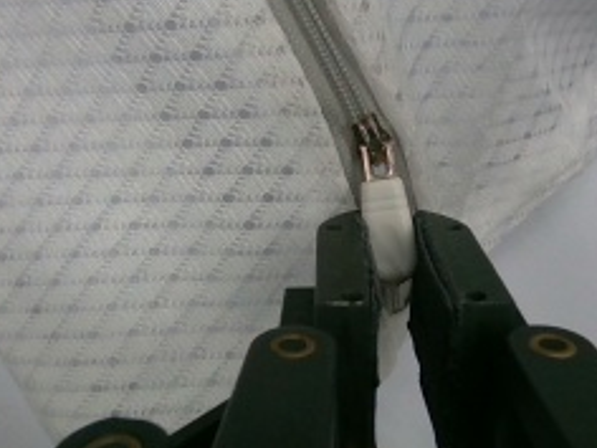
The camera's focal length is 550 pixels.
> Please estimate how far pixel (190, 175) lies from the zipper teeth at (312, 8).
~0.053 meters
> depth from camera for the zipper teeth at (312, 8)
~0.102 meters
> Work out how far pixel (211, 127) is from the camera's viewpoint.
~0.132 meters
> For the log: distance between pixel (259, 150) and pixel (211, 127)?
~0.017 meters
